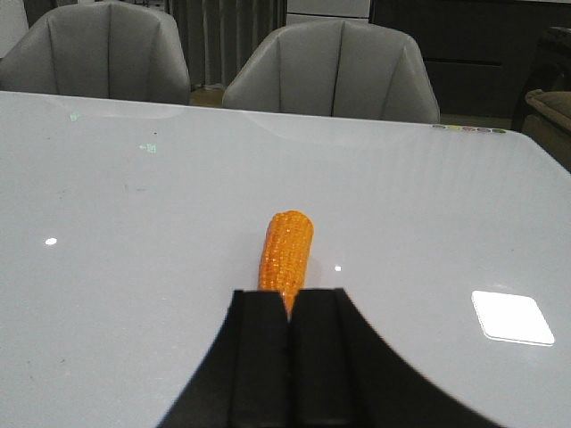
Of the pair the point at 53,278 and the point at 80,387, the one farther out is the point at 53,278.
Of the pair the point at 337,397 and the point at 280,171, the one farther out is the point at 280,171.
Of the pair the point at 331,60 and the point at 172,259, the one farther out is the point at 331,60.
